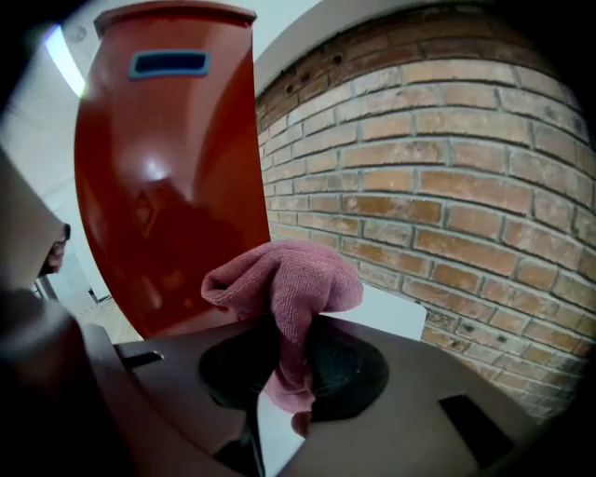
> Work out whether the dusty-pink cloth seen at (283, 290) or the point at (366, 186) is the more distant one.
The point at (366, 186).
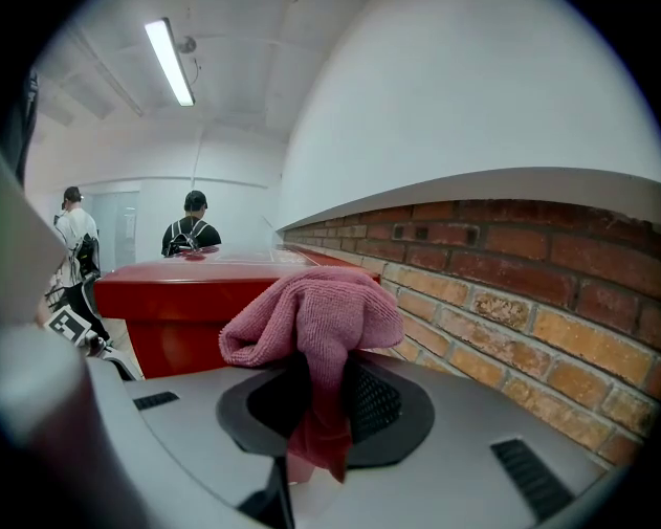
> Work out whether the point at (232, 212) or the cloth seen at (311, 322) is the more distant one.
The point at (232, 212).
